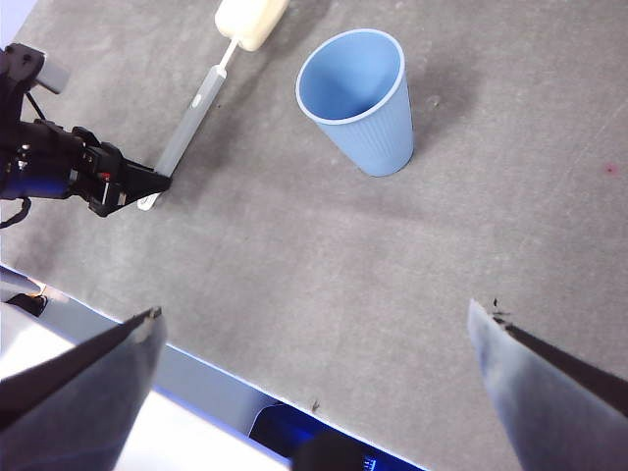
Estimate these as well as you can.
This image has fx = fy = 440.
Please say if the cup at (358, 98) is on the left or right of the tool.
right
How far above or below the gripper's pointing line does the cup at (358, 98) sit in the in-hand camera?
up: 4 cm
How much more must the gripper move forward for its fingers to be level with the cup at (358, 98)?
30 cm
